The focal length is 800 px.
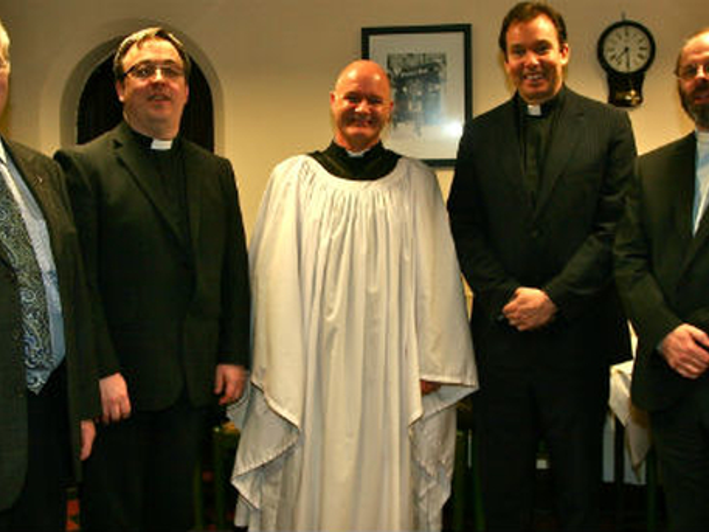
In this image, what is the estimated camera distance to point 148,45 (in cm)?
219

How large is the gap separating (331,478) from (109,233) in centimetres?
99

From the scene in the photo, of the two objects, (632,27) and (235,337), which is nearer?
(235,337)

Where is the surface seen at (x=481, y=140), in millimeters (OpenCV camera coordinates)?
(385, -381, 2450)

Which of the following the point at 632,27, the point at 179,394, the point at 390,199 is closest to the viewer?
the point at 179,394

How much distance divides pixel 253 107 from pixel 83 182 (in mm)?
2633

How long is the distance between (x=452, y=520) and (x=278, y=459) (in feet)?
3.40

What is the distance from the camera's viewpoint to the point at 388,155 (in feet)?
8.40

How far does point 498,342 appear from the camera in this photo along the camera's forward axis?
7.69 feet

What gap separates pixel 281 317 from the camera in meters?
2.40

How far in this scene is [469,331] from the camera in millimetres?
2498

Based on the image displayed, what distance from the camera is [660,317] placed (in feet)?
6.75

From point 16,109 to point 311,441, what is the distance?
10.6 feet

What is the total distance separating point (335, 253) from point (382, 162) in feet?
1.11

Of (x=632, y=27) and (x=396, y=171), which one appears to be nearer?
(x=396, y=171)

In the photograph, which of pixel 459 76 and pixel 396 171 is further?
pixel 459 76

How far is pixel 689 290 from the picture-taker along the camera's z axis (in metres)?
2.06

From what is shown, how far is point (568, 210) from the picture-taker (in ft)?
7.53

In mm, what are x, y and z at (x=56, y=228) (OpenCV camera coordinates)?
(-657, -82, 1758)

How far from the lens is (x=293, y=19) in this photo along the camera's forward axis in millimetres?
4543

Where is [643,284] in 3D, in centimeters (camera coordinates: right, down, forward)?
(75, 5, 212)

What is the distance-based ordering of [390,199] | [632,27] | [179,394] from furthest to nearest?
[632,27] → [390,199] → [179,394]

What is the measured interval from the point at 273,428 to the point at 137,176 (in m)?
0.88
